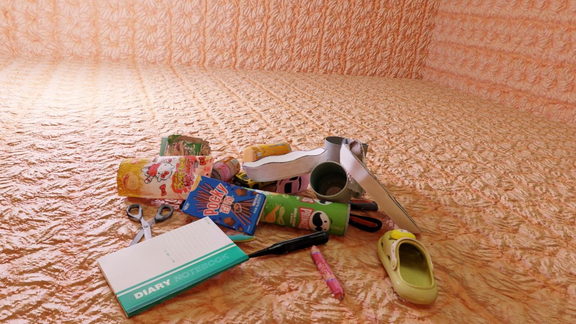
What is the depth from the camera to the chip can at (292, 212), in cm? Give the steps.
Edges: (247, 188), (349, 206)
Physical size across the view ≈ 22.1 cm
Size in the image = √((349 − 247)² + (206 − 188)²) = 104 px
Focal length ≈ 410 px
Distance from the camera = focal length × physical size / size in the image = 410 × 22.1 / 104 = 87.1 cm
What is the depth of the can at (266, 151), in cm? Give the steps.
Edges: (243, 155), (290, 145)
Physical size across the view ≈ 14.2 cm
Size in the image = √((290 − 243)² + (155 − 145)²) = 48 px
Distance from the camera = focal length × physical size / size in the image = 410 × 14.2 / 48 = 121.3 cm
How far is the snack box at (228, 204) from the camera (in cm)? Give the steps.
Edges: (189, 192), (260, 216)
Physical size across the view ≈ 15.2 cm
Size in the image = √((260 − 189)² + (216 − 192)²) = 75 px
Distance from the camera = focal length × physical size / size in the image = 410 × 15.2 / 75 = 83.1 cm
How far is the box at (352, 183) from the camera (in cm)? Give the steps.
Edges: (352, 139), (354, 198)
Physical size across the view ≈ 15.3 cm
Size in the image = √((354 − 352)² + (198 − 139)²) = 59 px
Distance from the camera = focal length × physical size / size in the image = 410 × 15.3 / 59 = 106.3 cm
